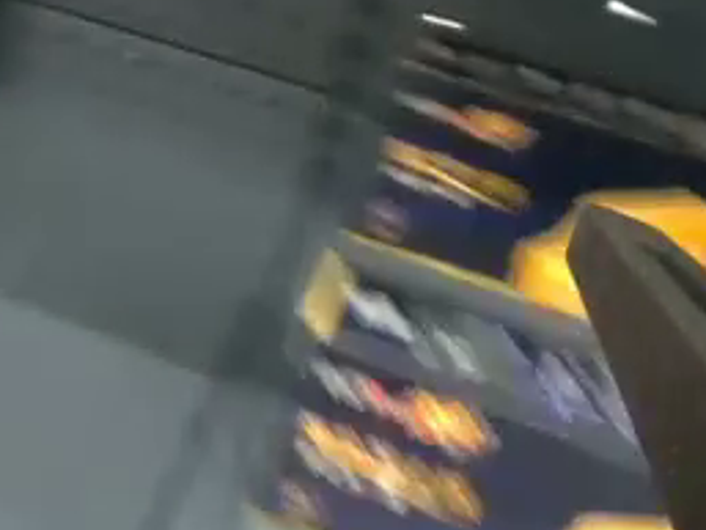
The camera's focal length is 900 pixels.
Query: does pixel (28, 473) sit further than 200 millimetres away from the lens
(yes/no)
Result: Yes
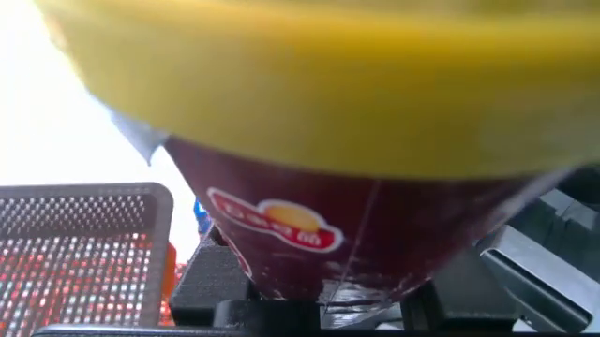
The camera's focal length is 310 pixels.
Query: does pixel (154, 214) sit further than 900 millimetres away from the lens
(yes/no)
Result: No
